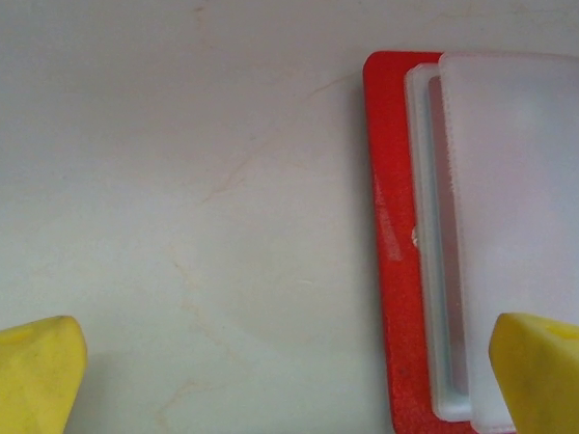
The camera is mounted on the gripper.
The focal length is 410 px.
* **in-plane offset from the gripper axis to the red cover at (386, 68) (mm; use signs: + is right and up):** [+30, +50]
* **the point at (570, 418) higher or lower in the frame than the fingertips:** lower
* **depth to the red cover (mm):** 123
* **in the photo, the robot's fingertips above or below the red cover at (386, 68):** below
